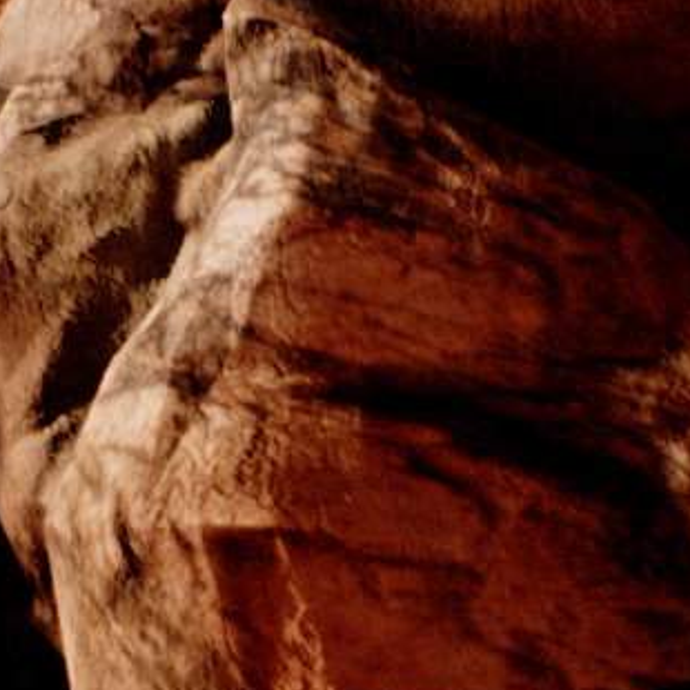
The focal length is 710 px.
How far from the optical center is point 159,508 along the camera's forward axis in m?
3.30

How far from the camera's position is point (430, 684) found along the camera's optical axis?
3366 millimetres

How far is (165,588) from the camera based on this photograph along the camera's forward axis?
3.23 m

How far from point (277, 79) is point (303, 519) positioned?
3.75 m

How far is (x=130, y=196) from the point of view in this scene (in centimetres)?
668

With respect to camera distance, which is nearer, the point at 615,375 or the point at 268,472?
the point at 268,472

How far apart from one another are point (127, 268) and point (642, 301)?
165 inches

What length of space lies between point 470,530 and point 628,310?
2.35m

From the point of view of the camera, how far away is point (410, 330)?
4.73m

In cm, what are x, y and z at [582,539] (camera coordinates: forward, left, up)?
(450, -147, -125)

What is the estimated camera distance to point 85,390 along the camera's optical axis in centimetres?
603

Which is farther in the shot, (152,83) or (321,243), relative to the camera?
(152,83)

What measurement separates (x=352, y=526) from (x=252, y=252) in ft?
6.41

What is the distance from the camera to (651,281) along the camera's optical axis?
5573mm

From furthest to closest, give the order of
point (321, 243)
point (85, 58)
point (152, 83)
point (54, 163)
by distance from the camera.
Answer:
point (85, 58)
point (152, 83)
point (54, 163)
point (321, 243)

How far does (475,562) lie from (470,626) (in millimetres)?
369

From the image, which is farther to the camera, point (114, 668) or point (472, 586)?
point (472, 586)

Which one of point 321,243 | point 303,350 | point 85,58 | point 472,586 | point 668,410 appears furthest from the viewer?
point 85,58

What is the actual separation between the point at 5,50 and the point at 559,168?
9.19 meters

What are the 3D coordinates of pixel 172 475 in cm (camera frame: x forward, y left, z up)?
(346, 87, -66)

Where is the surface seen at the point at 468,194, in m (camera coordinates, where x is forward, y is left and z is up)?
(5.48, -0.86, 1.03)

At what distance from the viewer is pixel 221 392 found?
151 inches

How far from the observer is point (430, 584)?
12.0 feet
